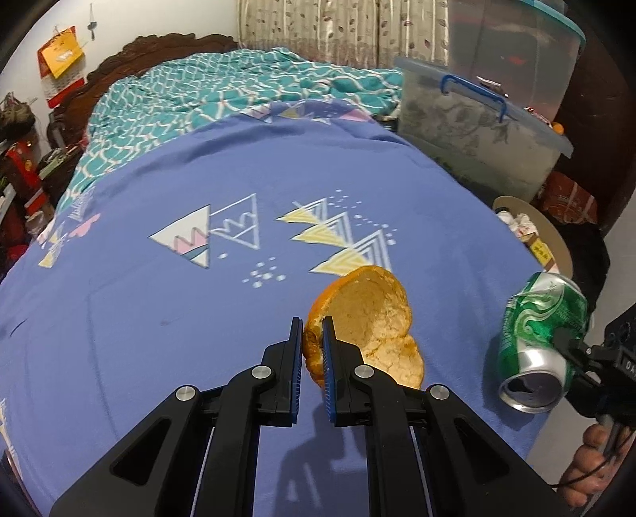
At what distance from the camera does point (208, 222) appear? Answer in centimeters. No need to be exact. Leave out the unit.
28
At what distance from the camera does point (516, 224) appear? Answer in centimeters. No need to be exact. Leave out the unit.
30
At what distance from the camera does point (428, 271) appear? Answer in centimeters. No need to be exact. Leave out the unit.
23
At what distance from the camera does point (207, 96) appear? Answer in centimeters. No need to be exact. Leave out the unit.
76
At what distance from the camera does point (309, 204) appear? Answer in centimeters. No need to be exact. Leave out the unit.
29
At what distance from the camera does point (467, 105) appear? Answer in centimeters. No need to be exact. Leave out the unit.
35
